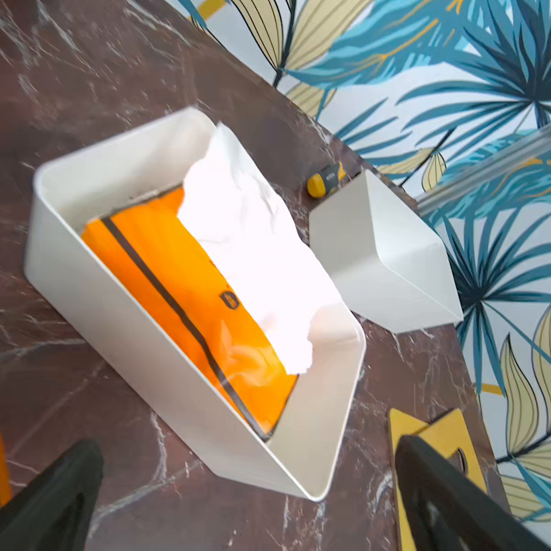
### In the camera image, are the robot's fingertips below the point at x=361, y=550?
No.

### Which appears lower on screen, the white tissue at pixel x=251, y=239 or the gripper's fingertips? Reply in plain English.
In the image, the gripper's fingertips appear lower than the white tissue at pixel x=251, y=239.

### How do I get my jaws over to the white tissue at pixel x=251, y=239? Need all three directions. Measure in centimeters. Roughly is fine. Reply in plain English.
About 0 cm to the right, 2 cm up and 12 cm forward.

